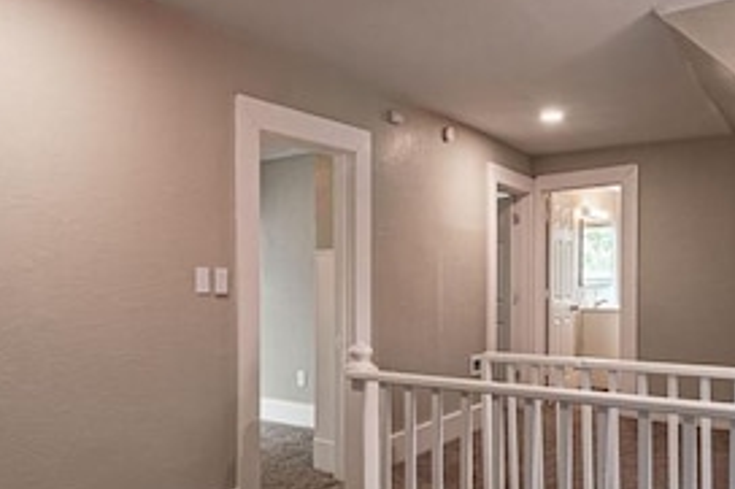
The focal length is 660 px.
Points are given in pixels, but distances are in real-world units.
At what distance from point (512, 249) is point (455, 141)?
148cm

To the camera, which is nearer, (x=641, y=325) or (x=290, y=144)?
(x=290, y=144)

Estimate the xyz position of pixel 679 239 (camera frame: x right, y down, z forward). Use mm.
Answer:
(2348, -23, 5041)

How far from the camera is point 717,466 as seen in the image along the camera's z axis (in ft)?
12.9

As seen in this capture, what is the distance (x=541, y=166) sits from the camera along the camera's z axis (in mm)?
5635

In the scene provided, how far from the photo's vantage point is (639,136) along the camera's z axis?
491 centimetres

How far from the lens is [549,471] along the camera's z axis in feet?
12.3

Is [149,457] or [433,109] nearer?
[149,457]

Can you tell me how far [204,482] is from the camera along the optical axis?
273 centimetres

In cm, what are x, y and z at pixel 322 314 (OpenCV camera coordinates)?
(-27, 43, 391)

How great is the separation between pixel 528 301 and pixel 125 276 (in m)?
3.89

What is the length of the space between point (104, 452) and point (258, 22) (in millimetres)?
1809

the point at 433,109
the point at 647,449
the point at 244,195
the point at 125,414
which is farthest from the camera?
the point at 433,109

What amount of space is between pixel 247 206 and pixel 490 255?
2474mm

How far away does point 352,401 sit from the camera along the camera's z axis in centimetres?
255

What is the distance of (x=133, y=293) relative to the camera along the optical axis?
250 cm

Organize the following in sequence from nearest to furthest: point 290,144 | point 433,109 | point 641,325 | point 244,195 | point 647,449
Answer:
point 647,449, point 244,195, point 290,144, point 433,109, point 641,325

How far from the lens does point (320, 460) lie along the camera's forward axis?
12.7 ft

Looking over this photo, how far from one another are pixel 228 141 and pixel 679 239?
3677mm

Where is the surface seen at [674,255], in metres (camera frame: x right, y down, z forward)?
(2.32, 0.10, 5.06)

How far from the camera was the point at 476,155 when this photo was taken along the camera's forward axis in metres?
4.84

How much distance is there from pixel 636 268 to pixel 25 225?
14.5ft

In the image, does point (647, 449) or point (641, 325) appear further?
point (641, 325)
